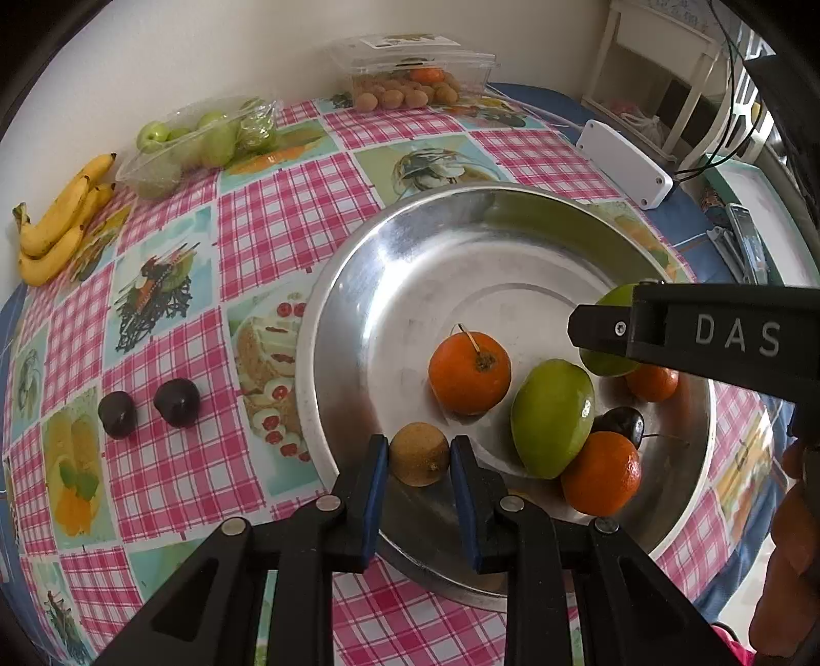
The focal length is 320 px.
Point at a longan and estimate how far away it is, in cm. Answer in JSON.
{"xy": [419, 453], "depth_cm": 10.8}
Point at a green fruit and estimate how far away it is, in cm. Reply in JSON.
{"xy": [552, 418], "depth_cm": 11.6}
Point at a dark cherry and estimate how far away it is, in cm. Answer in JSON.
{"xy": [623, 425], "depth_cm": 13.1}
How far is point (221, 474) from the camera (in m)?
0.131
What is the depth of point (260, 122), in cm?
20.4
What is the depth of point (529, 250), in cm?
18.8
